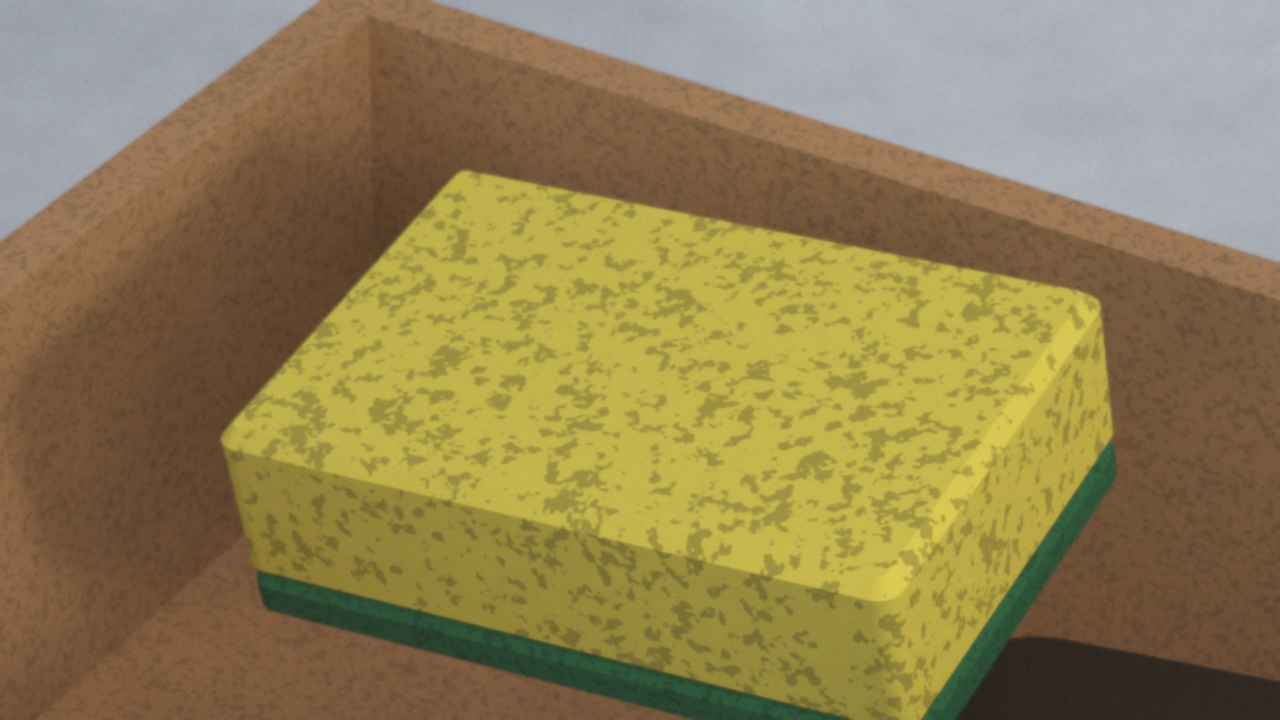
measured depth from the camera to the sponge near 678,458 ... 54 centimetres.
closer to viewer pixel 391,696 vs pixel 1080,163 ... Pixel 391,696.
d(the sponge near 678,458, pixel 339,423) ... 5 centimetres.
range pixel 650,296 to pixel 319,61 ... 9 centimetres.
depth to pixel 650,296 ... 57 centimetres.
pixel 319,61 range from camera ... 64 centimetres.
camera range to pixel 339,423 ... 56 centimetres.
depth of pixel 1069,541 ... 56 centimetres.
